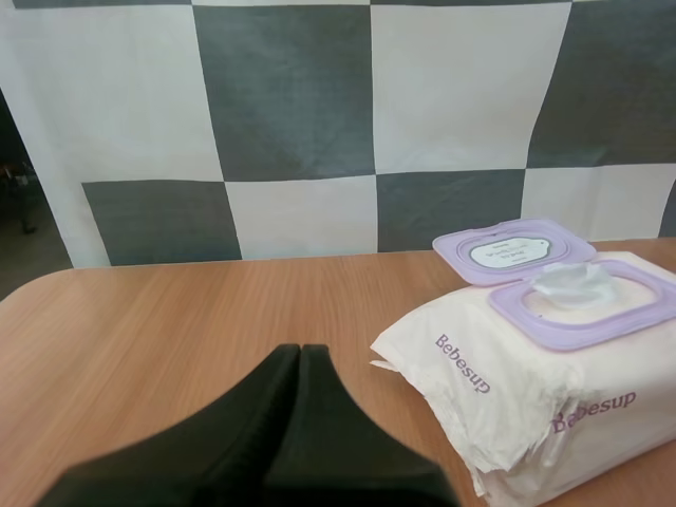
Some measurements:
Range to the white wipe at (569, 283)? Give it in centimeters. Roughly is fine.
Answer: 25 centimeters
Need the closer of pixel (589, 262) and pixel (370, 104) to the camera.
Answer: pixel (589, 262)
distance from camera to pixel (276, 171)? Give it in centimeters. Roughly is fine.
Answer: 41 centimeters
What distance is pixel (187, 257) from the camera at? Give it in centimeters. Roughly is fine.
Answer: 46 centimeters
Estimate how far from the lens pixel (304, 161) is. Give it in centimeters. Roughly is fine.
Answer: 41 centimeters
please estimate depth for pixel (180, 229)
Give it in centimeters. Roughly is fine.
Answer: 45 centimeters
